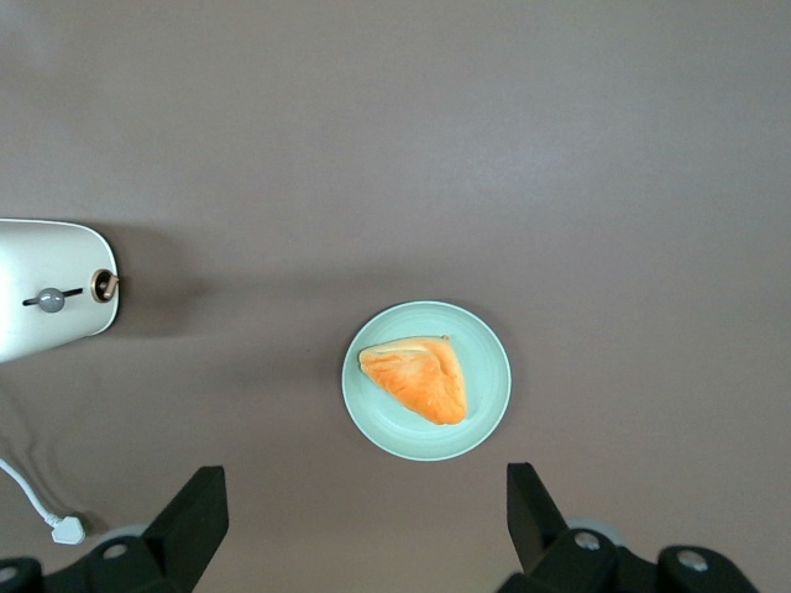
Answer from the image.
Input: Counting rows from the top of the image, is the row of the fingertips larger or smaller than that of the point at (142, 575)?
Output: The row number is smaller for the fingertips.
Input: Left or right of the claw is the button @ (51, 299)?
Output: Left, no doubt.
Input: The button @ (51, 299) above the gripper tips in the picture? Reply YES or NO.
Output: YES.
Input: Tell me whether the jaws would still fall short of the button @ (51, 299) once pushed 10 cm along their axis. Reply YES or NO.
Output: YES
